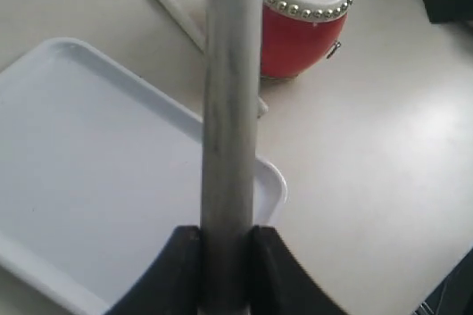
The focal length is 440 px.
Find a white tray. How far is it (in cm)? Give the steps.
Pixel: (70, 161)
Opposite edges: (5, 266), (133, 74)
Apparent span = √((133 - 5)² + (266 - 74)²) = 231 px
True span ≈ 19.4 cm
Distance from the camera = focal length · true span / apparent span = 440 · 19.4 / 231 = 37.0 cm
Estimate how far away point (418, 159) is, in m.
0.48
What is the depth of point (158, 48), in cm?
45.1
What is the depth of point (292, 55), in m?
0.43
